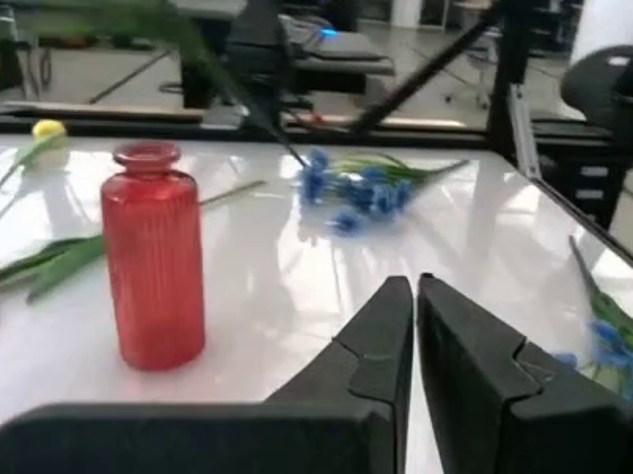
What is the maximum extent of the red vase?
14 cm

